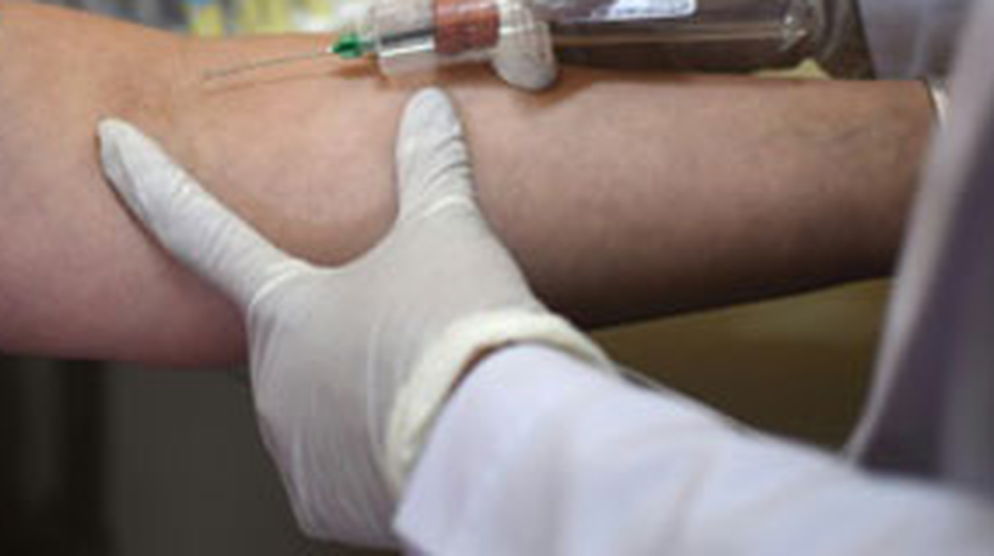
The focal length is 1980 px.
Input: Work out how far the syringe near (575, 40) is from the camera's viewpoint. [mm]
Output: about 615 millimetres
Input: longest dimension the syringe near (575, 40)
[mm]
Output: about 189 millimetres
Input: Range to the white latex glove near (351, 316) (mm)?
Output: about 516 millimetres
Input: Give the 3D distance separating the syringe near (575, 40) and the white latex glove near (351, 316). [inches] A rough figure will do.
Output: about 6 inches
